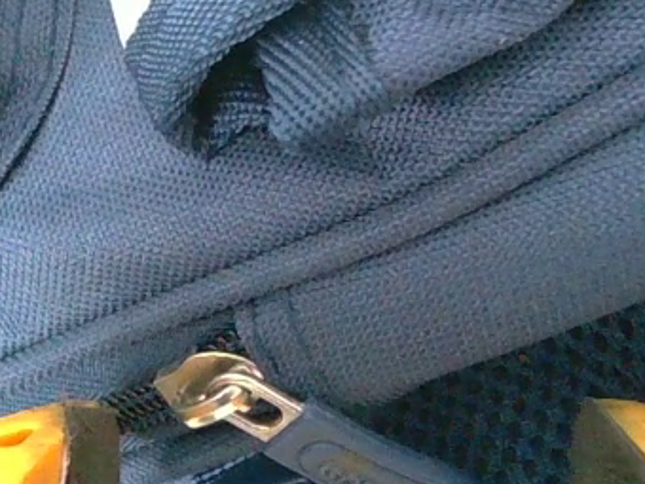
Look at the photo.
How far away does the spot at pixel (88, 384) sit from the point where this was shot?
approx. 4.0 inches
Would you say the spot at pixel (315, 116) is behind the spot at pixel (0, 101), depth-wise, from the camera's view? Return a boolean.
false
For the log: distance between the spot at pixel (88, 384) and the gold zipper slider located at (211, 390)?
approx. 0.7 inches
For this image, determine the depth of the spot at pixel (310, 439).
approx. 3.7 inches
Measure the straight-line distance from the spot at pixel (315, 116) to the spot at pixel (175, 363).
approx. 1.6 inches
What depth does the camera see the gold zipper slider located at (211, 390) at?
approx. 3.8 inches
